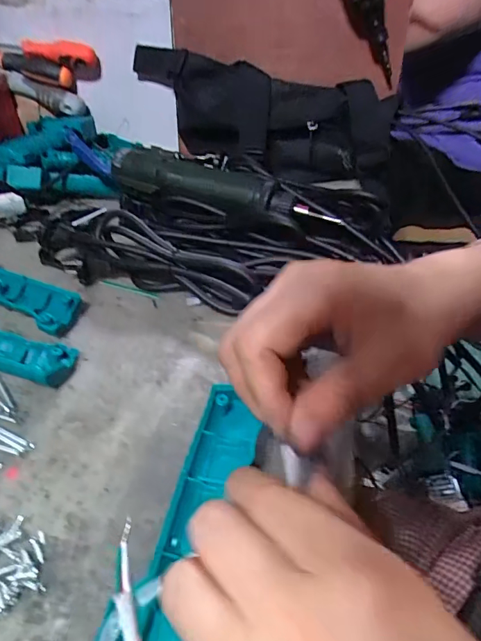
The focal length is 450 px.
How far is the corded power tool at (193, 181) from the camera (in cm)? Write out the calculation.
Edges: (112, 165), (272, 198)
True size across the line of sight ≈ 17.0 cm
Apparent size = √((272 - 112)² + (198 - 165)²) = 163 px
Depth = focal length × true size / apparent size = 450 × 17.0 / 163 = 46.9 cm
